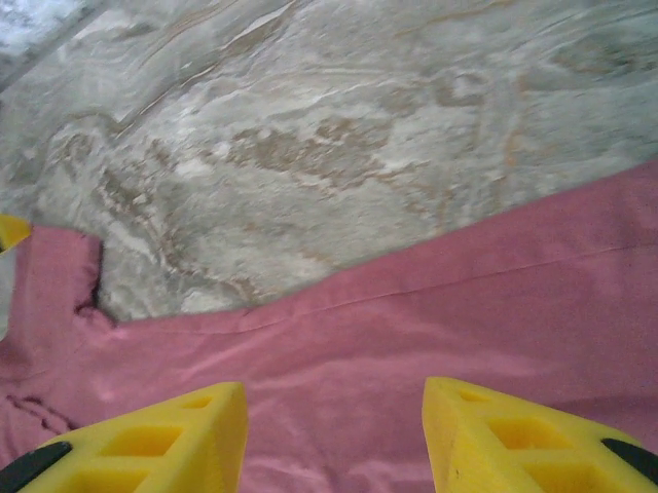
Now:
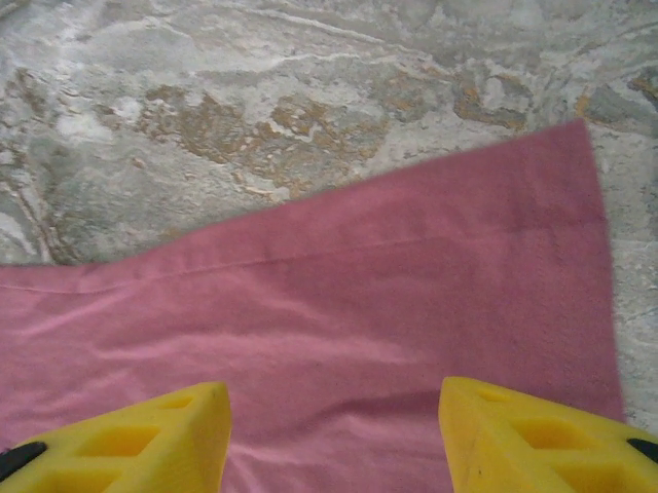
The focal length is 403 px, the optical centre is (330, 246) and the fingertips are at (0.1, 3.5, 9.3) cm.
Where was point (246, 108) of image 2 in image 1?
[299, 132]
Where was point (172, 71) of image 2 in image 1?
[250, 119]
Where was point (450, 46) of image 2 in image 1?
[428, 64]
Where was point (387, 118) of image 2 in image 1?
[391, 118]
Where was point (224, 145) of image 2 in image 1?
[285, 159]
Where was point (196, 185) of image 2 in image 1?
[267, 189]
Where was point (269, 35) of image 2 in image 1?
[312, 84]
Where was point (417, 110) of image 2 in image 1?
[411, 108]
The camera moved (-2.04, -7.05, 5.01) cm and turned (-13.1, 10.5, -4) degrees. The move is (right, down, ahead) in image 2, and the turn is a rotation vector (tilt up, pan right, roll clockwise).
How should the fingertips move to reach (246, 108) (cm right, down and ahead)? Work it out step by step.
Same point in image 1: (299, 132)
Lens distortion: small
Without the rotation = (299, 132) rotated by (13.1, -10.5, 4) degrees = (228, 13)
Parallax in y = 13 − 108 = -95 px
Pixels from centre = 13 − 246 = -233 px
Depth = (focal length × move down − pixels from centre × move ahead) ÷ parallax = (403 × (-7.05) − (-233) × 5.01) ÷ (-95) = (-2841.15 − (-1167.33)) ÷ (-95) = -1673.82 ÷ (-95) = 17.6 cm
Right of the camera = (x − centre x) × depth ÷ focal length = (246 − 330) × 17.6 ÷ 403 = -3.7 cm
Down from the camera = (y − centre y) × depth ÷ focal length = (108 − 246) × 17.6 ÷ 403 = -6.0 cm
Offset = (right, down, depth) − fingertips = (-3.7, -6.0, 17.6) − (0.1, 3.5, 9.3) = (-3.8, -9.5, 8.3) cm
Between the fingers? no
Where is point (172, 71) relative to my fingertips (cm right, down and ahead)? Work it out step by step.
Same point in image 1: (250, 119)
Lens distortion: small
Without the rotation = (250, 119) rotated by (13.1, -10.5, 4) degrees = (169, -13)
Parallax in y = -13 − 71 = -84 px
Pixels from centre = -13 − 246 = -259 px
Depth = (focal length × move down − pixels from centre × move ahead) ÷ parallax = (403 × (-7.05) − (-259) × 5.01) ÷ (-84) = (-2841.15 − (-1297.59)) ÷ (-84) = -1543.56 ÷ (-84) = 18.4 cm
Right of the camera ≈ -7.3 cm
Down from the camera ≈ -8.1 cm
Offset = (right, down, depth) − fingertips = (-7.3, -8.1, 18.4) − (0.1, 3.5, 9.3) = (-7.4, -11.6, 9.1) cm
Between the fingers? no
